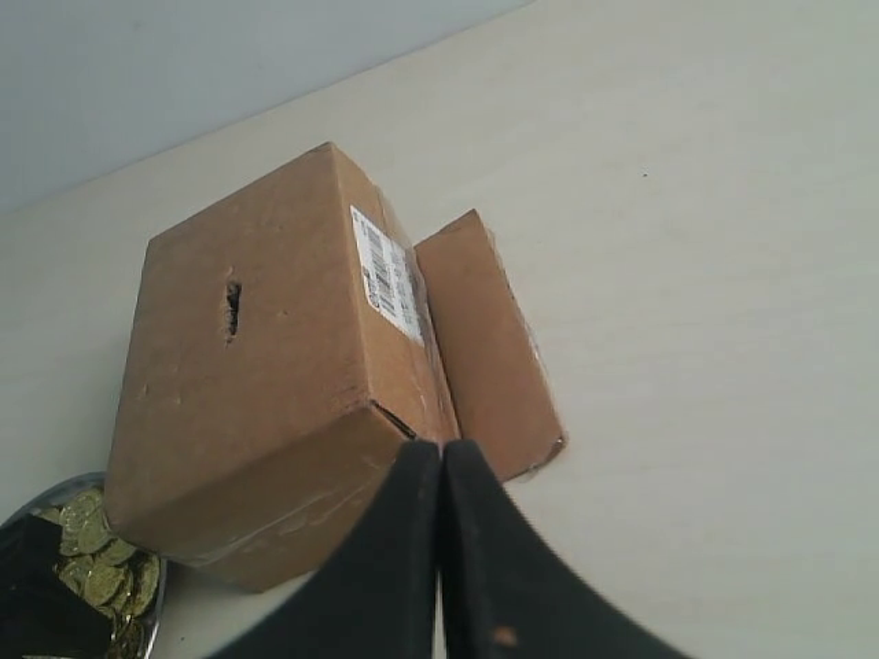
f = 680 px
How far forward of the tool tip is the box at pixel (289, 360), along the tool axis? Approximately 6.5 inches.
Does the TCP fall short of the white barcode label after 5.5 inches along its heading? Write 1 for yes and 0 for no. 1
distance gripper fingertips→the gold coin at pixel (92, 536)? 15.0 inches from the fingertips.
If the gripper were to line up with the box at pixel (289, 360), would it shift left or right? Left, no doubt.
